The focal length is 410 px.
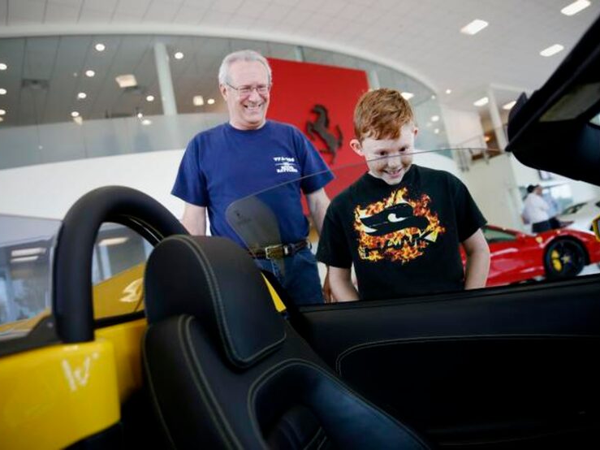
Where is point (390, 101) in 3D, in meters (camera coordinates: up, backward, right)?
(0.35, -1.16, 0.26)

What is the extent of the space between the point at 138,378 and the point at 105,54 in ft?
25.1

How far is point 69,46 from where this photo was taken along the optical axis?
6602mm

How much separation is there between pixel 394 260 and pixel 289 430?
21.3 inches

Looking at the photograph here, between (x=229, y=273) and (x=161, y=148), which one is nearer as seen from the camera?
(x=229, y=273)

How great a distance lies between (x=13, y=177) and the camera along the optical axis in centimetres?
587

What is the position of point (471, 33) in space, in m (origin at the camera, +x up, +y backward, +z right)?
(4.28, -9.07, 3.83)

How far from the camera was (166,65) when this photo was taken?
7.20 metres

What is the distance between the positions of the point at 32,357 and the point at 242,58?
158 cm

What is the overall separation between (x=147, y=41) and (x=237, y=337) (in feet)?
25.1

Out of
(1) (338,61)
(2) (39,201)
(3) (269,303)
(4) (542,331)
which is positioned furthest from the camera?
(1) (338,61)

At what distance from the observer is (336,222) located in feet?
3.87

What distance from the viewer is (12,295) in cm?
591

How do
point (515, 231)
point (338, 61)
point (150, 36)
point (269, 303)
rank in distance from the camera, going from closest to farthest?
point (269, 303)
point (515, 231)
point (150, 36)
point (338, 61)

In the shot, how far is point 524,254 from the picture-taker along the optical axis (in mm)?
1373

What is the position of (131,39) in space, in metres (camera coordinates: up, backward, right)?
(3.15, -6.88, -2.85)

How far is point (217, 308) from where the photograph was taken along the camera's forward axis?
61 centimetres

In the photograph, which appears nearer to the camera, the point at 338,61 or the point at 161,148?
the point at 161,148

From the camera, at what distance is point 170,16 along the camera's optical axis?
6655 millimetres

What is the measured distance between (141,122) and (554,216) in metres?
6.65

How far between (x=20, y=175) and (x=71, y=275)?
6.57m

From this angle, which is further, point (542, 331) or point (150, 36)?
point (150, 36)

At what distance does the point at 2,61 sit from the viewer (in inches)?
254
